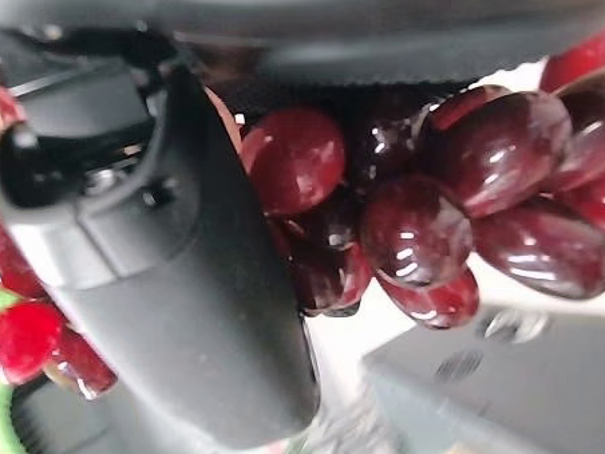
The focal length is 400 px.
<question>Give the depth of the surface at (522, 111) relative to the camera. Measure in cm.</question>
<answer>~8.7 centimetres</answer>
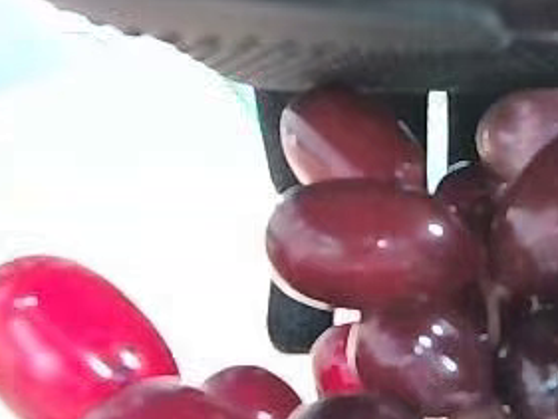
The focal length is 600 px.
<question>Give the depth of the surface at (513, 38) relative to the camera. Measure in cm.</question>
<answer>~6.0 centimetres</answer>
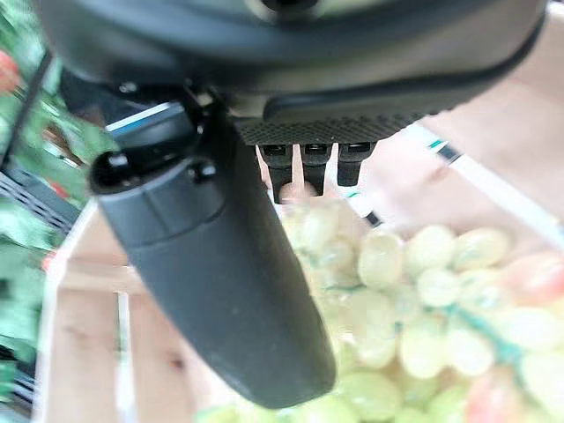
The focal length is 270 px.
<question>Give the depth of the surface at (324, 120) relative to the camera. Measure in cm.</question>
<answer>~6.4 centimetres</answer>
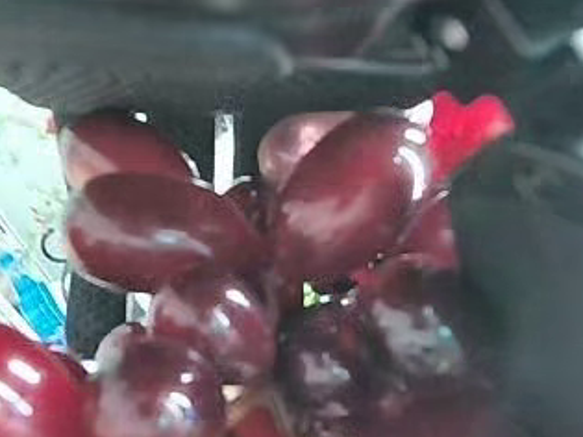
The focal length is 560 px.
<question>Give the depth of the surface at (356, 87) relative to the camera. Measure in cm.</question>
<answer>~6.9 centimetres</answer>
